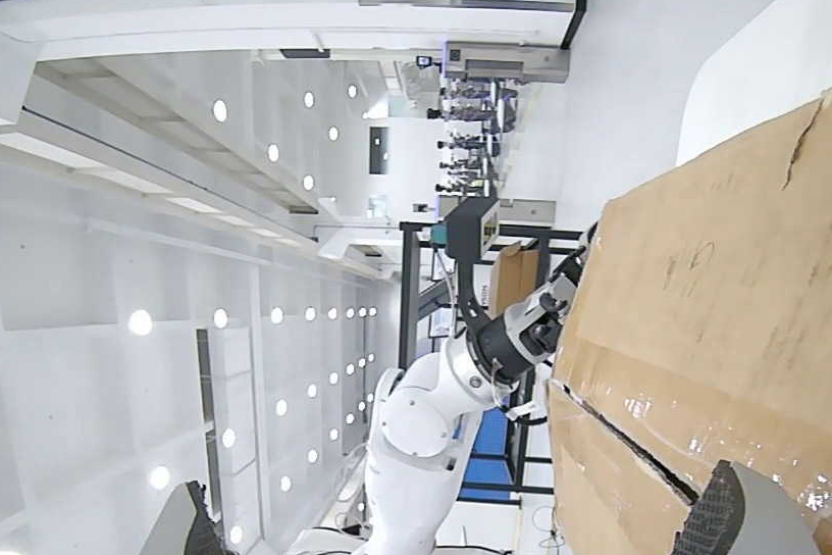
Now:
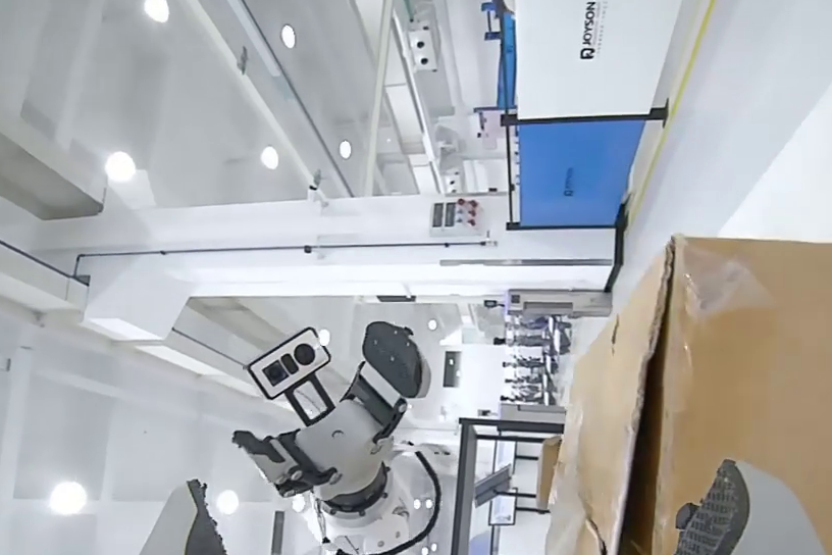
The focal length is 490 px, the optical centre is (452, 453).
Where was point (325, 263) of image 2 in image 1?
[208, 3]
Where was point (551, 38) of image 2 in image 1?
out of view
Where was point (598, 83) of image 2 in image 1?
out of view
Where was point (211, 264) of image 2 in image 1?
[55, 12]
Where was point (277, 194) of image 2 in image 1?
out of view
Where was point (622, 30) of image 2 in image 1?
out of view
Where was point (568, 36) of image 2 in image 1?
out of view
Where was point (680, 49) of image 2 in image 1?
out of view
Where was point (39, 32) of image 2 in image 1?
out of view
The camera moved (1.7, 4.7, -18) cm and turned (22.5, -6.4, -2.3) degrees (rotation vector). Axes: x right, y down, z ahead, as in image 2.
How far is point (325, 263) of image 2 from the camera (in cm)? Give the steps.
Same point in image 1: (208, 3)
Lens distortion: too large to triangulate
Depth by eye ~ 384.0 cm
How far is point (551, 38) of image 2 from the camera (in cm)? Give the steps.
Same point in image 1: out of view, so can't triangulate
Depth by eye ~ 286.0 cm
